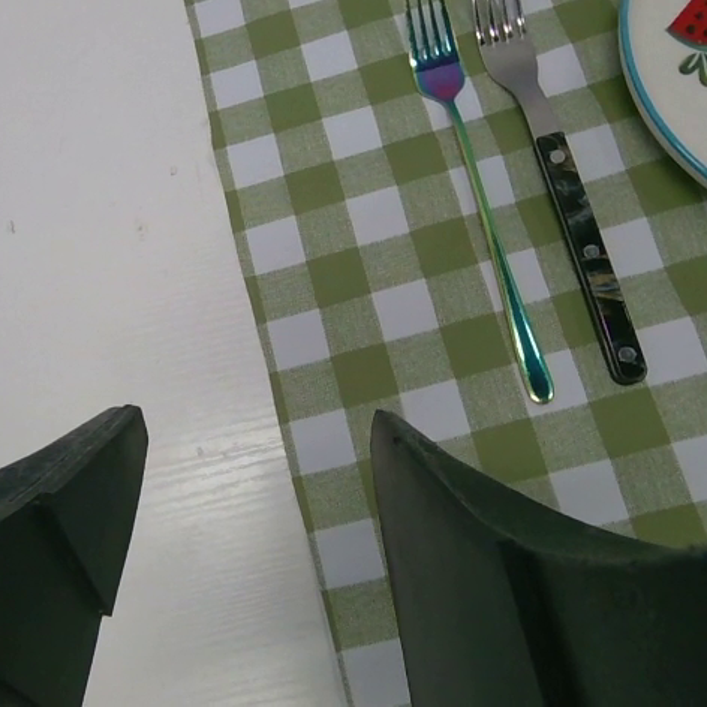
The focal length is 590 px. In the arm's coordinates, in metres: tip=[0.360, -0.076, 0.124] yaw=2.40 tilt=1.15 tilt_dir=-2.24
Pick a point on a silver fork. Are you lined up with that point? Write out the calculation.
Silver fork: at (508, 51)
Where the gripper would land if it went straight down: (305, 454)
Error right in the picture ≈ 0.101 m
Error up in the picture ≈ 0.194 m
Picture right, in the arm's axes = (cos(yaw), sin(yaw)) = (cos(2.40), sin(2.40)) = (-0.737, 0.675)
Picture up, in the arm's axes = (-sin(yaw), cos(yaw)) = (-0.675, -0.737)
Move = error right × picture right + error up × picture up = 0.101 × (-0.737, 0.675) + 0.194 × (-0.675, -0.737) = (-0.205, -0.075) m
Target = tip + move = (0.360, -0.076) + (-0.205, -0.075) = (0.155, -0.151) m
Length of the move = √((-0.205)² + (-0.075)²) = 0.218 m
Lined up (within 0.02 m)? 0.218 ≥ 0.02, so no
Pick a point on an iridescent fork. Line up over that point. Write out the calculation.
Iridescent fork: at (435, 56)
Where the gripper would land if it went straight down: (305, 454)
Error right in the picture ≈ 0.067 m
Error up in the picture ≈ 0.195 m
Picture right, in the arm's axes = (cos(yaw), sin(yaw)) = (cos(2.40), sin(2.40)) = (-0.737, 0.675)
Picture up, in the arm's axes = (-sin(yaw), cos(yaw)) = (-0.675, -0.737)
Move = error right × picture right + error up × picture up = 0.067 × (-0.737, 0.675) + 0.195 × (-0.675, -0.737) = (-0.181, -0.098) m
Target = tip + move = (0.360, -0.076) + (-0.181, -0.098) = (0.179, -0.174) m
Length of the move = √((-0.181)² + (-0.098)²) = 0.206 m
Already lined up (within 0.02 m)? 0.206 ≥ 0.02, so no
